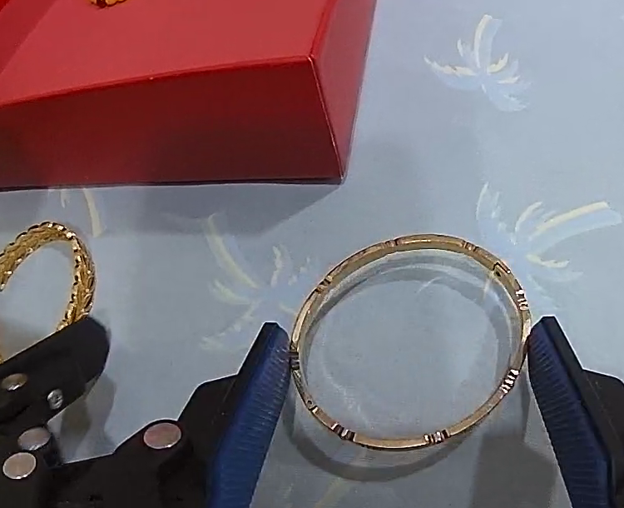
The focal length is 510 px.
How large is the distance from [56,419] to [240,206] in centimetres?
9.5

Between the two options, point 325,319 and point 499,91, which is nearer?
point 325,319

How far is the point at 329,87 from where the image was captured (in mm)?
138

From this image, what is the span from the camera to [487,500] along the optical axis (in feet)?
0.361

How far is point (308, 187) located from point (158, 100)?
0.183 ft

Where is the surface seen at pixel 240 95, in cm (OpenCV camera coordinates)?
(-2.0, -4.2, 13.5)

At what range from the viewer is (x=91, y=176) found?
18.5cm

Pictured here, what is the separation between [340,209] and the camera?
0.526 ft

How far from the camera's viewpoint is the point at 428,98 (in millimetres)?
175

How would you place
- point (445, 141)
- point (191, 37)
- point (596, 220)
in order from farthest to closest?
point (191, 37), point (445, 141), point (596, 220)

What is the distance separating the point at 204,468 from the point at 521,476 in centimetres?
7.7

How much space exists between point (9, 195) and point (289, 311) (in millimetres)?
150

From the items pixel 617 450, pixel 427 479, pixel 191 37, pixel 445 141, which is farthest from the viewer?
pixel 191 37

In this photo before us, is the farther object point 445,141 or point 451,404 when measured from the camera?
point 445,141

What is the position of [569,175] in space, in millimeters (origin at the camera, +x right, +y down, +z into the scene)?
(80, -24, 146)

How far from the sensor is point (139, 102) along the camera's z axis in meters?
0.143

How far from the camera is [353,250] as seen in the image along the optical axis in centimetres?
15.2

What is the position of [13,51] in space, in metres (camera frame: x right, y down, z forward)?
(-0.198, -0.120, 0.272)

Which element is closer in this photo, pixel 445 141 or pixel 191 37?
pixel 445 141

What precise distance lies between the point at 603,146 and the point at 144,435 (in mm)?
156

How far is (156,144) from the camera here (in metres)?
0.161

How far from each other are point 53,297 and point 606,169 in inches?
7.68

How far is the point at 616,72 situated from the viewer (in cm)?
16.2
